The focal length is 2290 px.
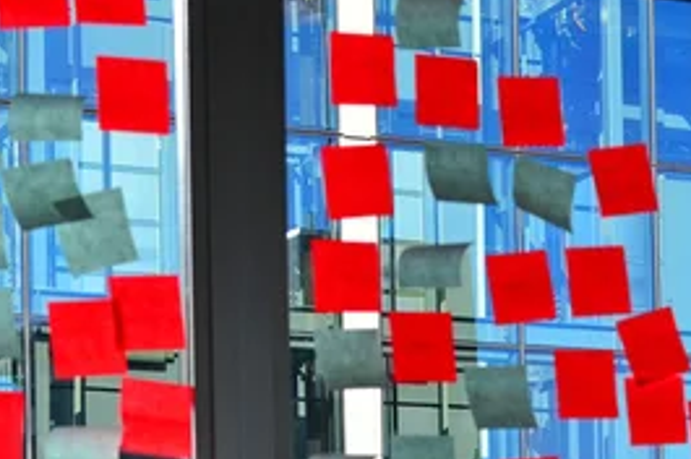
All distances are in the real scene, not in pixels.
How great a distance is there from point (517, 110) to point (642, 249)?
26cm

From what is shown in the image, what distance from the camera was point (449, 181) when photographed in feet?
9.48

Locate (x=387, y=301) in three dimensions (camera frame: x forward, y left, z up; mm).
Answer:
(2849, -52, -89)

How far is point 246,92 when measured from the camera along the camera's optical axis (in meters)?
2.77

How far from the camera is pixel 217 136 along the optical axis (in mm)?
2744

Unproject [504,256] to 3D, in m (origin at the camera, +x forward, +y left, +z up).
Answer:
(2.93, -0.20, -0.03)

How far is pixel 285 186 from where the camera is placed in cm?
279

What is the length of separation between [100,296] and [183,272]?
11 cm

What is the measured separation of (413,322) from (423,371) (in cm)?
6

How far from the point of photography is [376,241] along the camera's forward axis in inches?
112

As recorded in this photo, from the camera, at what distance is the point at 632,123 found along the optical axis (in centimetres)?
306

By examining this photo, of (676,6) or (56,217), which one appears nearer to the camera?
(56,217)

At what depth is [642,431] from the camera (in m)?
3.00

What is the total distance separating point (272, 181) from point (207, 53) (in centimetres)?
17

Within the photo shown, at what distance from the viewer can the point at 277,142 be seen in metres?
2.78

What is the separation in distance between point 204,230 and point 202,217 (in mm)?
16

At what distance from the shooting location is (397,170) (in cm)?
287

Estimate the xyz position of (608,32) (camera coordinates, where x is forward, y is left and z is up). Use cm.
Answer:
(306, -35, 26)

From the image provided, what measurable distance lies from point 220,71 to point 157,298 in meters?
0.29
